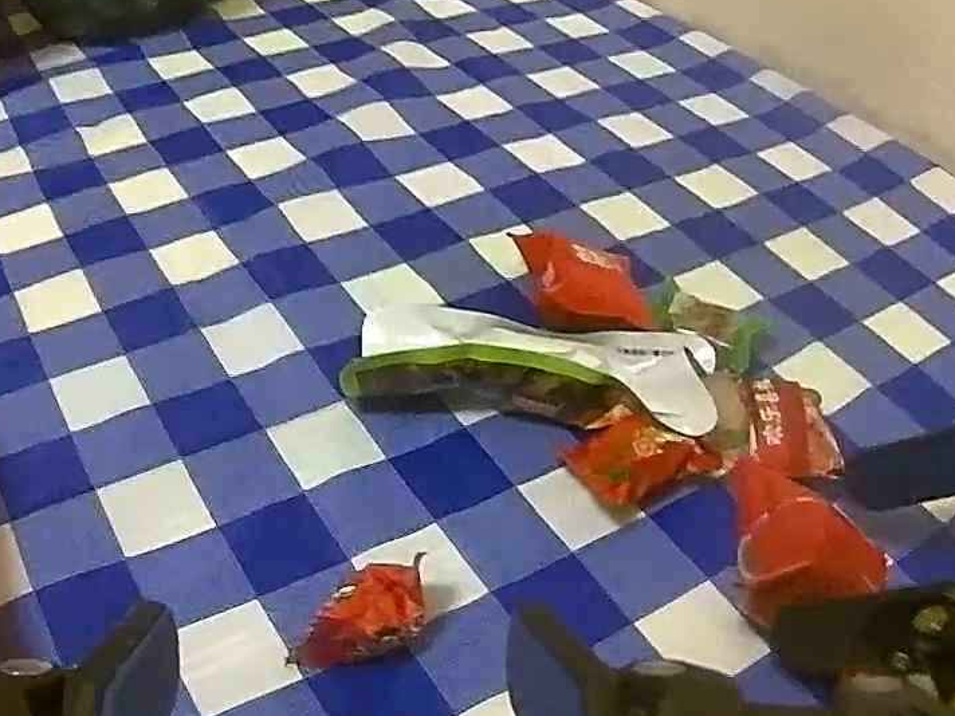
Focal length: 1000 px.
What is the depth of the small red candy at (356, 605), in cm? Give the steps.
Physical size ≈ 2.2 cm
Edges: (350, 573), (367, 662)
Apparent size = √((367 - 350)² + (662 - 573)²) = 91 px
Distance = focal length × physical size / apparent size = 1000 × 2.2 / 91 = 24.2 cm
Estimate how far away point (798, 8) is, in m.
0.479
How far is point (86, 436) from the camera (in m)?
0.307
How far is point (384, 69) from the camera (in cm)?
49.1
